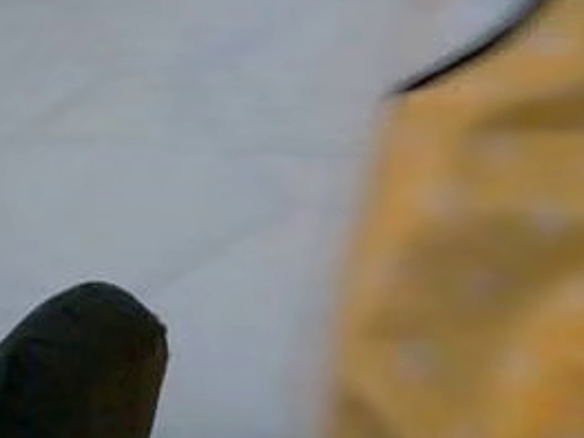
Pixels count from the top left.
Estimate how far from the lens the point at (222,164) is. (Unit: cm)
~31.5 centimetres
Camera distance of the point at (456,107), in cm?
~24.4 centimetres
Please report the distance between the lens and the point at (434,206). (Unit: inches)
~9.0 inches
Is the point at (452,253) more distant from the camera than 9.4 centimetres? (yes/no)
yes
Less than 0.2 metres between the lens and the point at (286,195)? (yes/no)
no
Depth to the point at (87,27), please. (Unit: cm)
~39.3 centimetres
